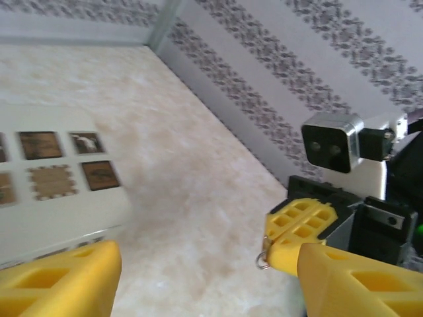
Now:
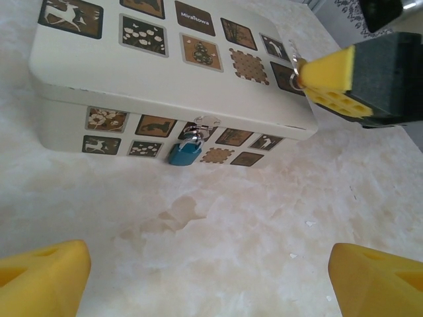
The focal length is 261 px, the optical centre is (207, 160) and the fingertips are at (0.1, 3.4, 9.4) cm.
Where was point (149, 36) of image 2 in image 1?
out of view
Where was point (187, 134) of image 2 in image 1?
out of view
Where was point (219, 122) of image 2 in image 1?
[20, 260]
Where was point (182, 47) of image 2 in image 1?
out of view
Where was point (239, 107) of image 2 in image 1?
[40, 237]
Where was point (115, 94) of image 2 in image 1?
out of view
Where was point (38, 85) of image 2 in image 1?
out of view
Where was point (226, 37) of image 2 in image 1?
[25, 155]
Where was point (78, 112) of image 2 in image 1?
out of view
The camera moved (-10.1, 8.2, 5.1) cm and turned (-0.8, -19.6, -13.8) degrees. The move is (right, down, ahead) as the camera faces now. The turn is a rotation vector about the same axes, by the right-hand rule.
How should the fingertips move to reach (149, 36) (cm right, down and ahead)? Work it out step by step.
Match in image 1: out of view, so can't triangulate
Depth ≈ 20.8 cm
Right of the camera = (x − centre x) × depth ÷ focal length = (149 − 207) × 20.8 ÷ 261 = -4.6 cm
Down from the camera = (y − centre y) × depth ÷ focal length = (36 − 160) × 20.8 ÷ 261 = -9.9 cm
Offset = (right, down, depth) − fingertips = (-4.6, -9.9, 20.8) − (0.1, 3.4, 9.4) = (-4.7, -13.3, 11.4) cm
Between the fingers? no
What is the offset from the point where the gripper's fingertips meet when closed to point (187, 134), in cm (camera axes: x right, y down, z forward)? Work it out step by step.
Match in image 1: out of view, so can't triangulate
Depth ≈ 22.2 cm
Right of the camera = (x − centre x) × depth ÷ focal length = (187 − 207) × 22.2 ÷ 261 = -1.7 cm
Down from the camera = (y − centre y) × depth ÷ focal length = (134 − 160) × 22.2 ÷ 261 = -2.2 cm
Offset = (right, down, depth) − fingertips = (-1.7, -2.2, 22.2) − (0.1, 3.4, 9.4) = (-1.8, -5.6, 12.8) cm
Between the fingers? no
